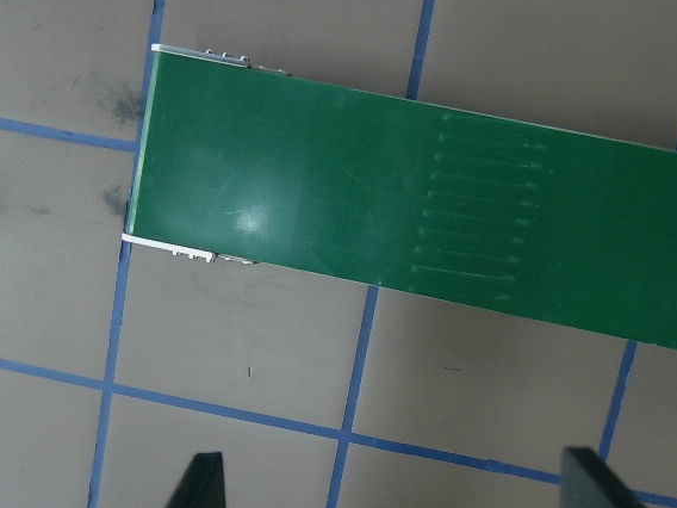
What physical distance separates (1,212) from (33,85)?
0.128 m

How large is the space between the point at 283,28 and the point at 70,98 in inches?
8.39

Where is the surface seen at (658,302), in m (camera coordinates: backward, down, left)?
(-0.422, 0.037, -0.248)

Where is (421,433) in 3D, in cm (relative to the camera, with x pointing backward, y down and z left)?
(-52.6, 17.2, -7.9)

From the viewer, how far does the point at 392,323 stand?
1.700 feet

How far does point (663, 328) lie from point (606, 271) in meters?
0.063

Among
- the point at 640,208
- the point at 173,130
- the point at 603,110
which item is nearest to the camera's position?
the point at 640,208

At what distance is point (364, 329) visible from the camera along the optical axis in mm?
521

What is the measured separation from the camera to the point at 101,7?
51.7 cm

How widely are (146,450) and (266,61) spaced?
15.66 inches

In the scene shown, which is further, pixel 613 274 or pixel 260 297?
pixel 260 297

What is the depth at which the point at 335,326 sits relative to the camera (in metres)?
0.524

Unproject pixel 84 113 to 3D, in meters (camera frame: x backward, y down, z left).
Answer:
(-0.529, -0.133, 0.242)

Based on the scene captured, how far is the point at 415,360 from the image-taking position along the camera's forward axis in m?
0.519

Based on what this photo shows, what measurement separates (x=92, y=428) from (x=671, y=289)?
54.6 centimetres

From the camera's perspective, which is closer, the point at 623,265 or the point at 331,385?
the point at 623,265

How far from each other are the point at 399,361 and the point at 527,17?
0.330 meters

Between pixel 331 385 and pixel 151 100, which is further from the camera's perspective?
pixel 331 385

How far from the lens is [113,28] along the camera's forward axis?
1.699ft

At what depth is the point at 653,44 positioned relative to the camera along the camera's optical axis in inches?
18.57

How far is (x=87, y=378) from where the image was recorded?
55.4 centimetres

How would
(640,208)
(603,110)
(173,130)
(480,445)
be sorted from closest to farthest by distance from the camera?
(640,208) < (173,130) < (603,110) < (480,445)

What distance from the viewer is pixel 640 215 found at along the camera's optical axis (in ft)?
1.369
